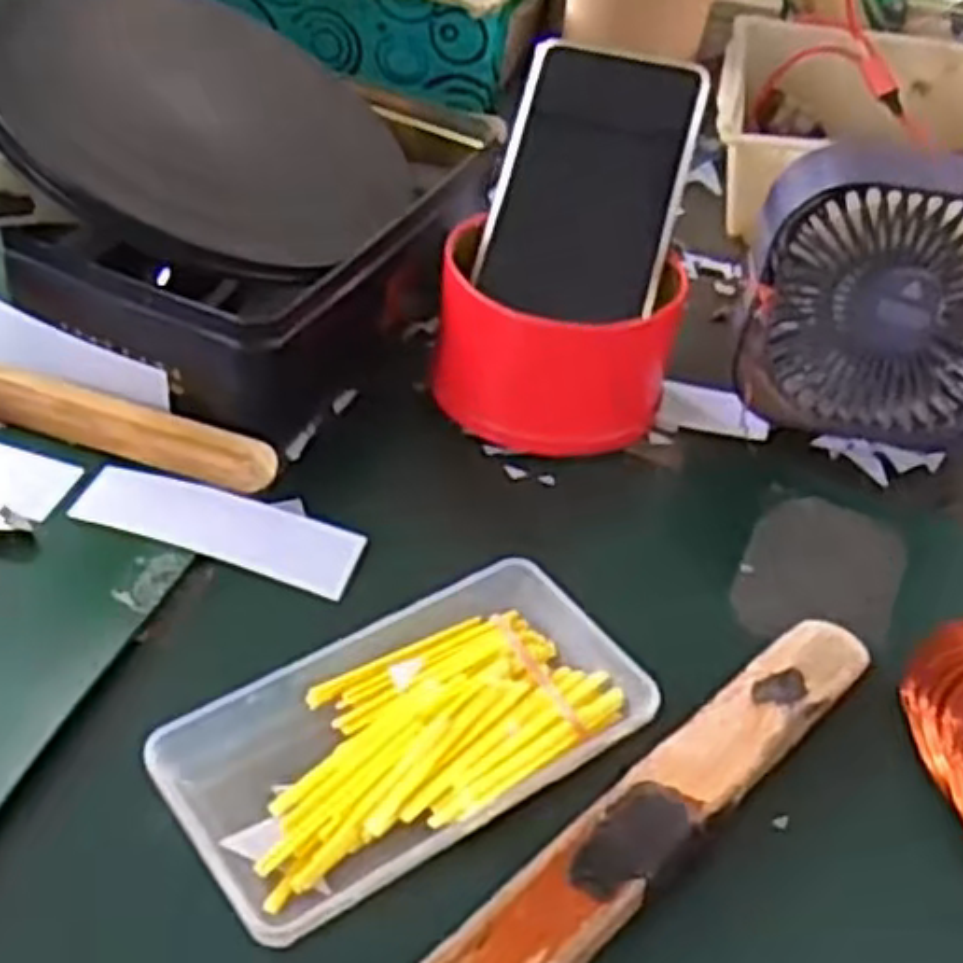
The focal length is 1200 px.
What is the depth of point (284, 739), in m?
0.378
